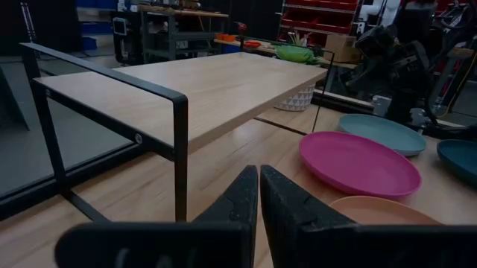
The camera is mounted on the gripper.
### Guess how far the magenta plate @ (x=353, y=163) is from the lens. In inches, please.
I'd estimate 17.3 in.

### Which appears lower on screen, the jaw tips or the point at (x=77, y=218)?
The point at (x=77, y=218) is lower in the image.

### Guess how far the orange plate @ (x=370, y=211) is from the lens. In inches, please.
I'd estimate 12.9 in.

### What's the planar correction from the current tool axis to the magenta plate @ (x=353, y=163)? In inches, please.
Move the gripper 7.7 in to the right and 5.5 in down.

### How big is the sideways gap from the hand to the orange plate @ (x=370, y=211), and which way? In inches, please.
It comes to 6.6 in to the right.

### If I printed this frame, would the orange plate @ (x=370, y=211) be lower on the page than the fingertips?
Yes.

